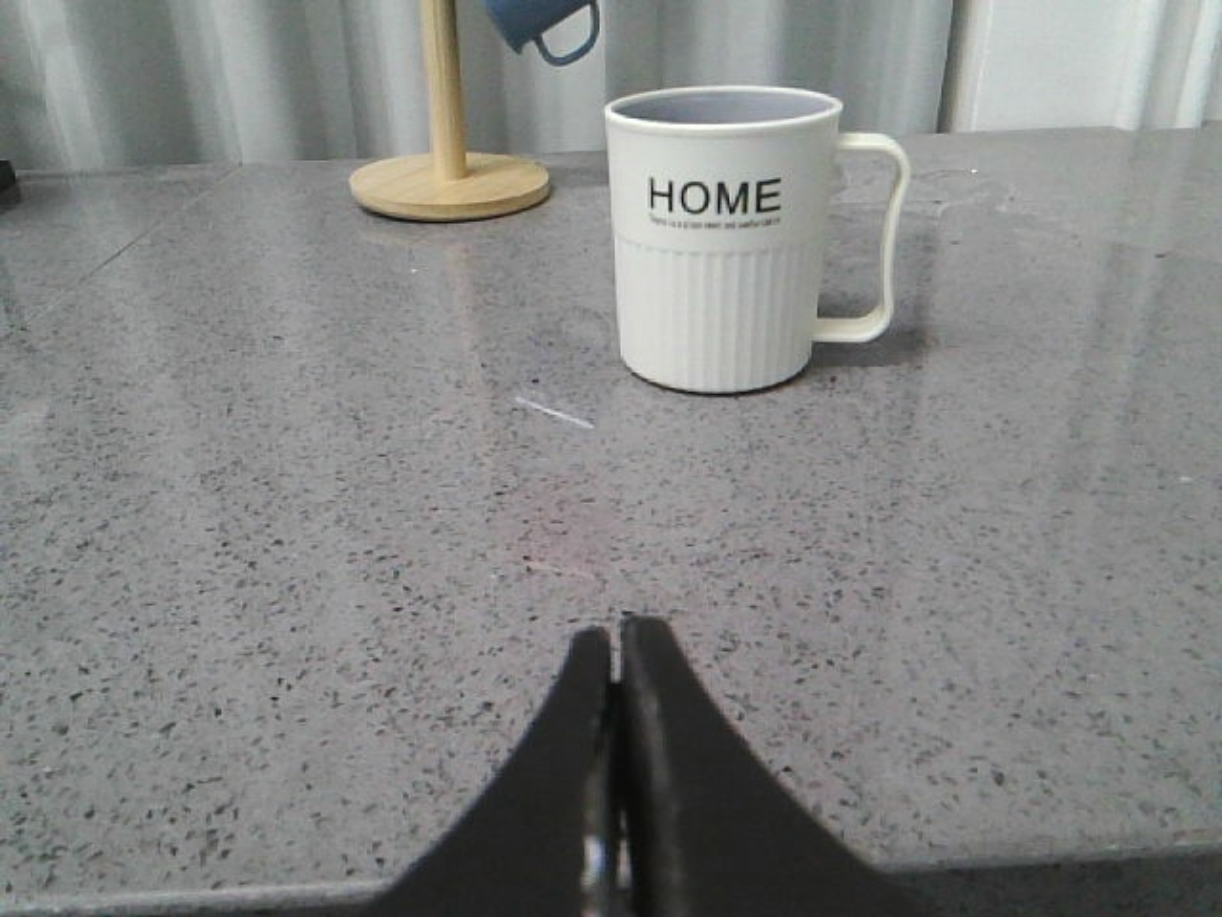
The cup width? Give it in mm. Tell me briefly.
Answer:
102 mm wide.
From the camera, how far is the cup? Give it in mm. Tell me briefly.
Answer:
Estimated at 318 mm.
